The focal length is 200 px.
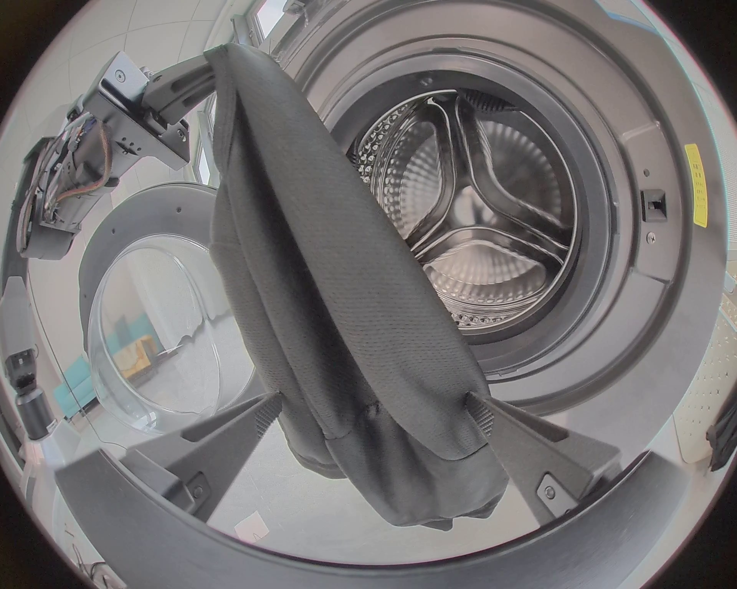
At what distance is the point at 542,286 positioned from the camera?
333 mm

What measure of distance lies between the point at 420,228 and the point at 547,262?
0.299 metres

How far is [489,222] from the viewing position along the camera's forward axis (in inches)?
14.16

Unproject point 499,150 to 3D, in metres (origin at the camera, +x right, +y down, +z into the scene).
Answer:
(0.261, -0.289, 0.301)

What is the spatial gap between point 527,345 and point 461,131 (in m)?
0.431

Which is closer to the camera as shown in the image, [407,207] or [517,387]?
[517,387]

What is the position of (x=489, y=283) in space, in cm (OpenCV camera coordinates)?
(27.4, -2.2, 41.3)

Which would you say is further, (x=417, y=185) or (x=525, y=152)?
(x=417, y=185)

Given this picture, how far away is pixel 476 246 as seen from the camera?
40.7 cm

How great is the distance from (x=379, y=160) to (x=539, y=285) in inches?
18.48

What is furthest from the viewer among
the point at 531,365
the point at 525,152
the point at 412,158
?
the point at 412,158

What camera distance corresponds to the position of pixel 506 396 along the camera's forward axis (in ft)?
0.583

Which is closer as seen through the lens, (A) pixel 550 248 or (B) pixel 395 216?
(A) pixel 550 248

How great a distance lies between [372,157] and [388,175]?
71 mm

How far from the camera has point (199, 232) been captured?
0.734 ft

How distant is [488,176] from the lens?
0.326 meters

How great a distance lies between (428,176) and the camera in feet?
1.382

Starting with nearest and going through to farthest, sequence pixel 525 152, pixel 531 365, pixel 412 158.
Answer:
pixel 531 365 → pixel 525 152 → pixel 412 158

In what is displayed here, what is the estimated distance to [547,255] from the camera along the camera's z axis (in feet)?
1.031

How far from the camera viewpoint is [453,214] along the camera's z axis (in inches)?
15.98

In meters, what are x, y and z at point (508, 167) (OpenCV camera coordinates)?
(0.275, -0.250, 0.302)

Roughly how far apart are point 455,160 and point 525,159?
14.7cm

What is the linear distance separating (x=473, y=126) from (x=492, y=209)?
0.609 feet
